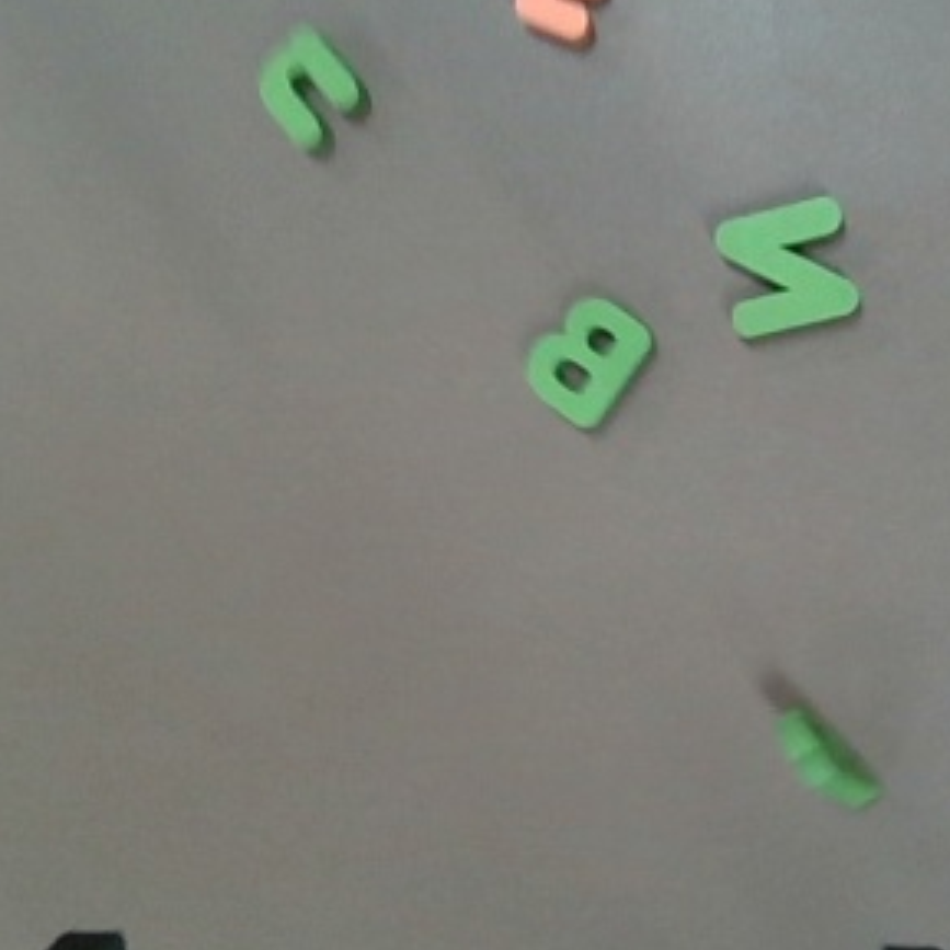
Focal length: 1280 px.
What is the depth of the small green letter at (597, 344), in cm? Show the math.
True size ≈ 3.1 cm
Opposite edges: (552, 405), (623, 310)
Size in pixels = sqrt((623 - 552)^2 + (405 - 310)^2) = 119 px
Depth = focal length * true size / size in pixels = 1280 * 3.1 / 119 = 33.3 cm
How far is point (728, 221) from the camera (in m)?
0.326
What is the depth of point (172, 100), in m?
0.358
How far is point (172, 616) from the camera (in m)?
0.383
